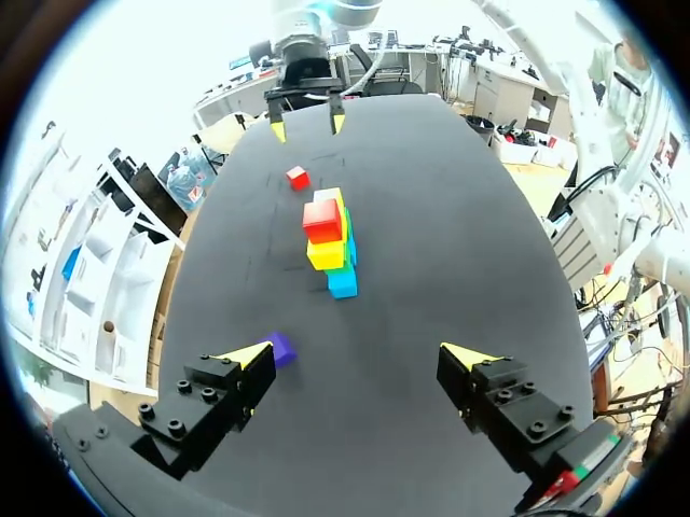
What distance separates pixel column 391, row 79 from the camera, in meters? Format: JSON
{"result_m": 1.837}
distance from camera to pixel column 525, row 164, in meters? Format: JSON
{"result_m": 1.465}
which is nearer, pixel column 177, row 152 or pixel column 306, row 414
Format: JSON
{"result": "pixel column 306, row 414"}
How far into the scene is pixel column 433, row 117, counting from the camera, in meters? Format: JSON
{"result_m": 0.501}
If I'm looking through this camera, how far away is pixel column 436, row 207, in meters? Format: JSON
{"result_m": 0.340}
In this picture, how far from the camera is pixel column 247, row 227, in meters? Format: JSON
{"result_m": 0.373}
